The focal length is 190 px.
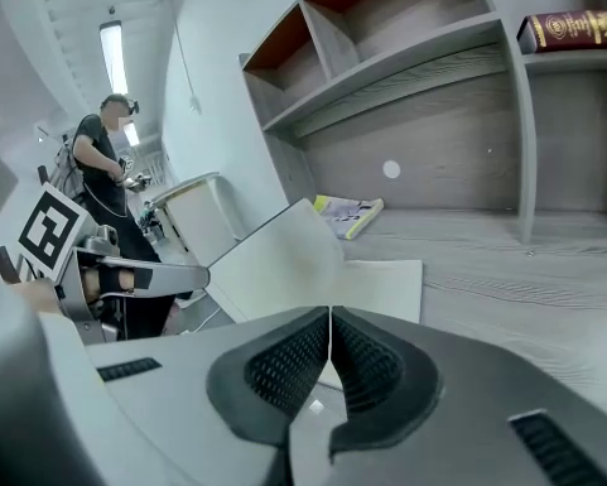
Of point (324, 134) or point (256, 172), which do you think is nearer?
point (324, 134)

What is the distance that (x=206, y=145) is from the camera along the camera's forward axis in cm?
143.1

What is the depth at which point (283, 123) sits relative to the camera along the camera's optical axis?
50.7 centimetres

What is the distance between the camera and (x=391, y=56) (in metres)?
0.189

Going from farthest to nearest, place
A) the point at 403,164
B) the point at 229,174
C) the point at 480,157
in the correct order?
the point at 229,174 > the point at 403,164 > the point at 480,157

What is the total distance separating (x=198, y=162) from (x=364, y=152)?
189.5 centimetres

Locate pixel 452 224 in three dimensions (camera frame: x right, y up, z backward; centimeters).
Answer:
(30.9, 3.1, -32.5)

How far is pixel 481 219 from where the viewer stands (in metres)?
0.292

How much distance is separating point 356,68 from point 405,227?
0.342 m

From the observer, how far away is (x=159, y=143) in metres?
3.023

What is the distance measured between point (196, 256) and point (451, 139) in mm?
1425

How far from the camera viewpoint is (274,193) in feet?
3.392

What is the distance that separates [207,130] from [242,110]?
0.637 metres

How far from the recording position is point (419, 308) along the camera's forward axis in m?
0.215

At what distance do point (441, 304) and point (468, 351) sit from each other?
0.644 feet

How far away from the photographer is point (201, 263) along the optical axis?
4.127 feet

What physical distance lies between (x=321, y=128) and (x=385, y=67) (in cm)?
29.6

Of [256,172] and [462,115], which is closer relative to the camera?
[462,115]

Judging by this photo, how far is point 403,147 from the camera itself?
38.4 centimetres

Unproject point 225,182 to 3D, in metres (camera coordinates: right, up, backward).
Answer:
(-0.657, 0.482, -1.494)

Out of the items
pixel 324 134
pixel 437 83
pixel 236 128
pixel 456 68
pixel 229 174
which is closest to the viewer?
pixel 456 68

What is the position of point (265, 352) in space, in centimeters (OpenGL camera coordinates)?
(-1.4, -4.0, -6.7)

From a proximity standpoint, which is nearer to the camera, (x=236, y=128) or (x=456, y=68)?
(x=456, y=68)
